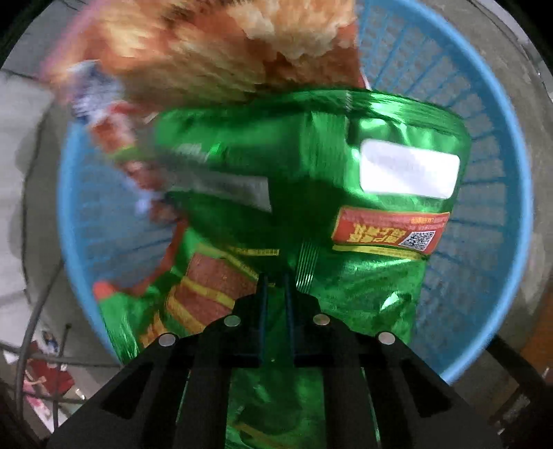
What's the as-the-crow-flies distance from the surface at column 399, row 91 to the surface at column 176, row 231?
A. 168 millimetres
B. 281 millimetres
A
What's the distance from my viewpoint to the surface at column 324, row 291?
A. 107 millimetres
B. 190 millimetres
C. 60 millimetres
A
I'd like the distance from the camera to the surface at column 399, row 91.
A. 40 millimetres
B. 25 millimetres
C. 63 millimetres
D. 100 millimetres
D
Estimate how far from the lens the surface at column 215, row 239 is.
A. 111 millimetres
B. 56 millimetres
A
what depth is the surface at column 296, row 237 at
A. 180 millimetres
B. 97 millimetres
B
